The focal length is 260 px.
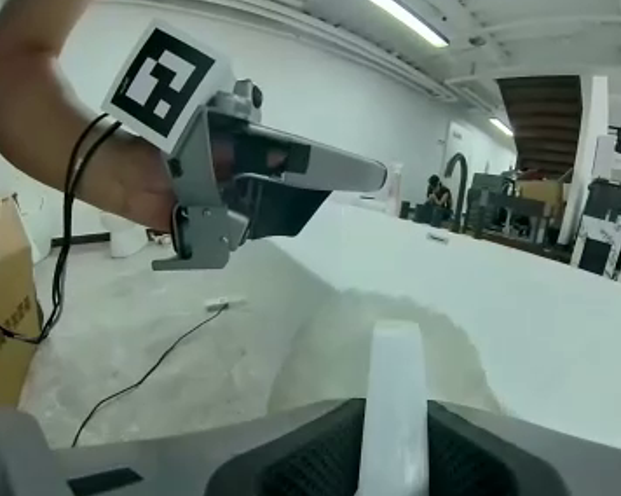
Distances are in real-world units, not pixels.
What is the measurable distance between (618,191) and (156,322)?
13.883 feet

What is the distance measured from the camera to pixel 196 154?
0.488ft

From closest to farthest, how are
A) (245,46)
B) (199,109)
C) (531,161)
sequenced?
(199,109) → (245,46) → (531,161)

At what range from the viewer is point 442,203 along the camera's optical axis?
3.960m

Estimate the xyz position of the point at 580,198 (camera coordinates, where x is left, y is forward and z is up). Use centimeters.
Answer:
(-335.1, 225.0, 76.0)

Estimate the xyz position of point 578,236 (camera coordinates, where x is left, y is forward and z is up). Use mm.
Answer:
(-2544, 1728, 180)

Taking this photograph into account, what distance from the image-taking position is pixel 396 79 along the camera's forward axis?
4.002 meters

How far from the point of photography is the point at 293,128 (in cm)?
364.9

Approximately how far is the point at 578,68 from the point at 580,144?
0.959 metres

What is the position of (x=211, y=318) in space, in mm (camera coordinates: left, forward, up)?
(503, 1337, -341)

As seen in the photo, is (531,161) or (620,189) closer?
(620,189)

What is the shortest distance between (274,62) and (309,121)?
0.922m

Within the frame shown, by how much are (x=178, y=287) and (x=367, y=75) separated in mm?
3969

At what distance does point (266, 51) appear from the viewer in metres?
3.171

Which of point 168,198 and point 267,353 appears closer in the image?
point 168,198

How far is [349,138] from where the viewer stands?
4.017 meters

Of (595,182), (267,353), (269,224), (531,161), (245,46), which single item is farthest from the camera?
(531,161)

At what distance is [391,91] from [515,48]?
2.075 meters

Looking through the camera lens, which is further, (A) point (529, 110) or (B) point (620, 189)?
(A) point (529, 110)

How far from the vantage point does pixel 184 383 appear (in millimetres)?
897

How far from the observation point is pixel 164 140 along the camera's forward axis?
144 millimetres

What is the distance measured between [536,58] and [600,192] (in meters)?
1.998

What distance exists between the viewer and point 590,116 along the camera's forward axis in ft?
6.435
